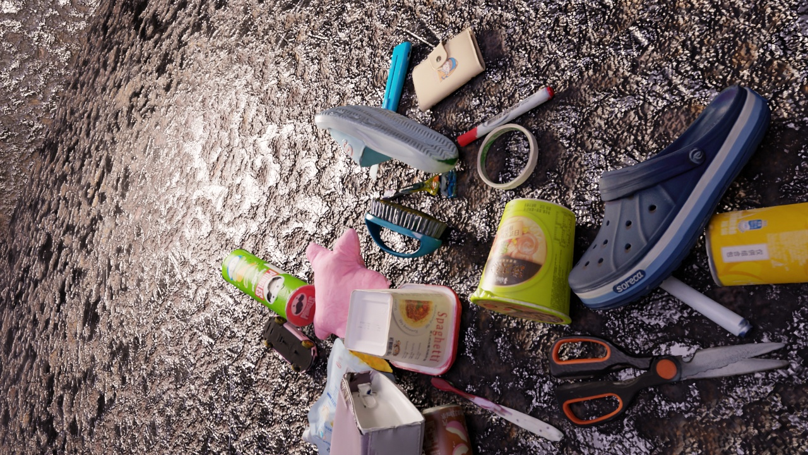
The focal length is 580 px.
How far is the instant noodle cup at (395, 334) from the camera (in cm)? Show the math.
Edges: (346, 328), (459, 328)
Physical span across the line of sight ≈ 14.7 cm
Span in pixels = 459 − 346 = 113 px
Distance from the camera = focal length × physical span ÷ span in pixels = 580 × 14.7 ÷ 113 = 75.5 cm
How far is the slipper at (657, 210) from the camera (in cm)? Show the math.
Edges: (735, 85), (592, 308)
Physical span across the line of sight ≈ 25.2 cm
Span in pixels = √((735 − 592)² + (308 − 85)²) = 265 px
Distance from the camera = focal length × physical span ÷ span in pixels = 580 × 25.2 ÷ 265 = 55.2 cm
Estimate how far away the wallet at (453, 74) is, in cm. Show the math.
Edges: (414, 90), (478, 45)
Physical span across the line of sight ≈ 11.5 cm
Span in pixels = √((478 − 414)² + (90 − 45)²) = 78 px
Distance from the camera = focal length × physical span ÷ span in pixels = 580 × 11.5 ÷ 78 = 85.5 cm
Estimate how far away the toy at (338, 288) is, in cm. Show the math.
Edges: (344, 232), (343, 337)
Physical span across the line of sight ≈ 15.7 cm
Span in pixels = √((344 − 343)² + (337 − 232)²) = 105 px
Distance from the camera = focal length × physical span ÷ span in pixels = 580 × 15.7 ÷ 105 = 86.7 cm
